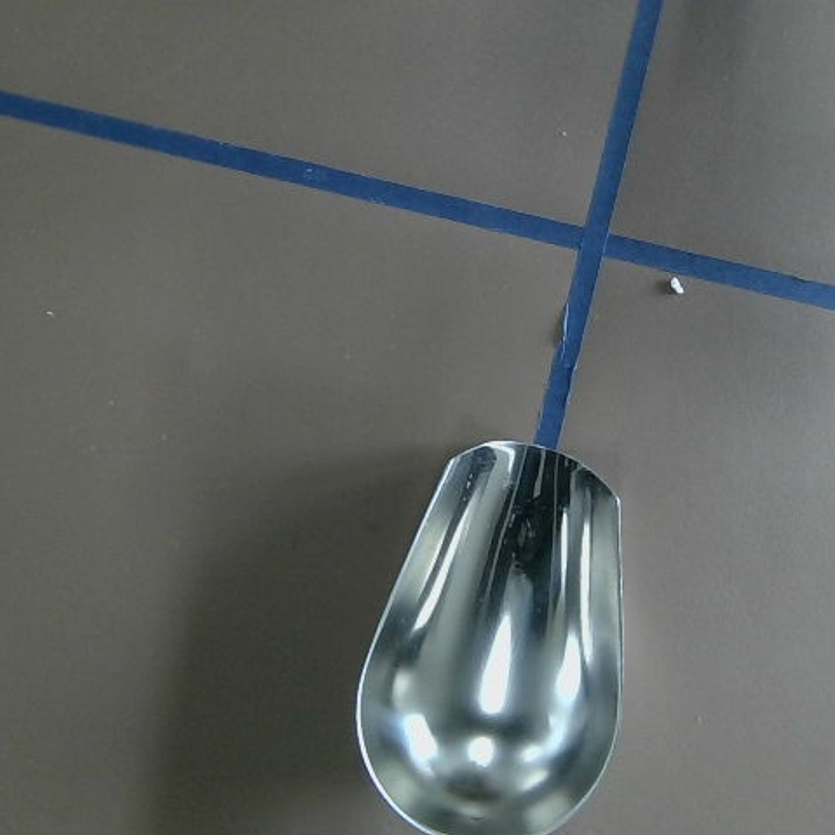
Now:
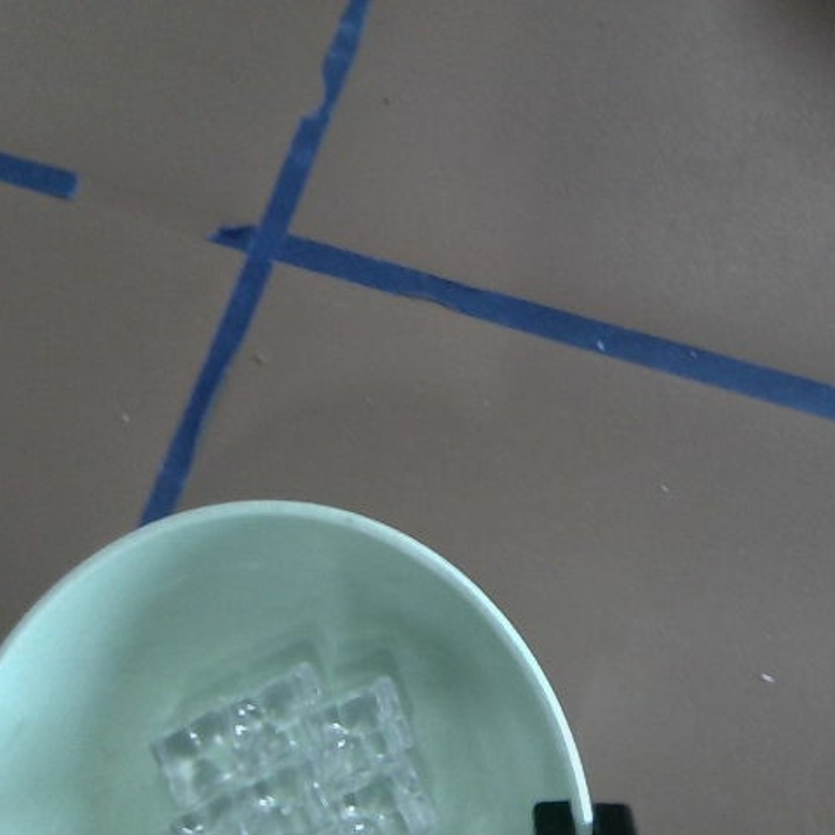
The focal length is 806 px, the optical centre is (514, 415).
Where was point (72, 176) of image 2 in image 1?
out of view
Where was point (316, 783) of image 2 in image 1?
out of view
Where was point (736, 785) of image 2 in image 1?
[49, 398]
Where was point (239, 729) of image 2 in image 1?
out of view
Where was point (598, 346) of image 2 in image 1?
out of view
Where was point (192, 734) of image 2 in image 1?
out of view
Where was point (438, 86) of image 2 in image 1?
out of view
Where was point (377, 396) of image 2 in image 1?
out of view
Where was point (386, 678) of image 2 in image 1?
out of view
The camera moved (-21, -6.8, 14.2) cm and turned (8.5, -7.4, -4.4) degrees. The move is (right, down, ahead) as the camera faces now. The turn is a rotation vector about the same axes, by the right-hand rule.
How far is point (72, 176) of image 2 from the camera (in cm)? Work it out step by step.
Same point in image 1: out of view, so can't triangulate
Estimated depth ≈ 27.1 cm
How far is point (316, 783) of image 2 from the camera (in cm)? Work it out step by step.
Same point in image 1: out of view, so can't triangulate
Estimated depth ≈ 21.2 cm
